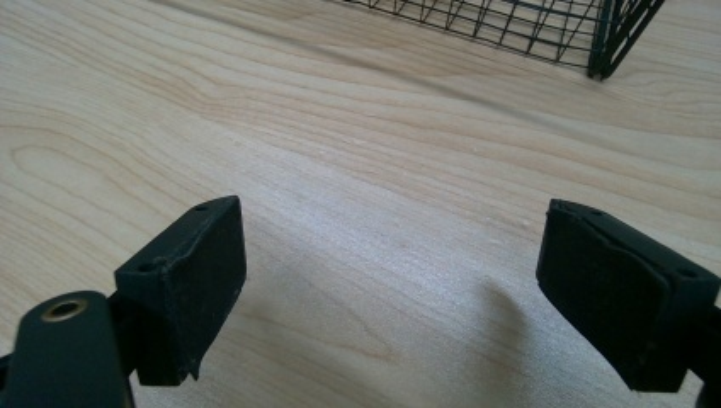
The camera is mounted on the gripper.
Depth ordering question: the point at (x=383, y=334) in front of the point at (x=589, y=186) relative to the camera?
a) Yes b) No

a) Yes

Which is farther away in this picture, the point at (x=675, y=65) or the point at (x=104, y=213)?
a) the point at (x=675, y=65) b) the point at (x=104, y=213)

a) the point at (x=675, y=65)

I need to know: is the point at (x=267, y=160) nearer the camera than the point at (x=165, y=24) is?
a) Yes b) No

a) Yes

The point at (x=675, y=65) and the point at (x=104, y=213): distance?
a) 9 inches b) 5 inches c) 3 inches d) 1 inch

a) 9 inches

What distance separates the point at (x=468, y=318) from the camera?
a) 2 inches b) 7 inches c) 1 inch d) 4 inches

d) 4 inches

Q: distance between the point at (x=468, y=318) and the point at (x=267, y=160)?
a) 3 inches b) 5 inches

a) 3 inches

If I drew a straight line from the point at (x=165, y=24) to the point at (x=383, y=334), how long would it be?
a) 29 inches b) 7 inches c) 14 inches d) 3 inches

b) 7 inches

